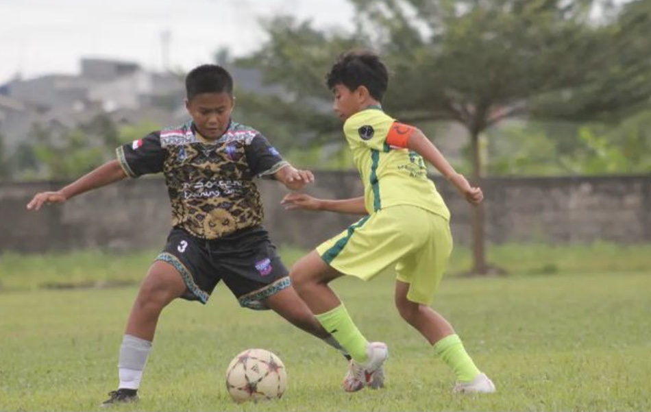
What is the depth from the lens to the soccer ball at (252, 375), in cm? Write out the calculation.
Edges: (225, 375), (287, 375)
Actual size across the line of sight ≈ 34.4 cm
Size in the image = 287 − 225 = 62 px
Focal length ≈ 2750 px
Depth = focal length × actual size ÷ size in the image = 2750 × 34.4 ÷ 62 = 1525.8 cm
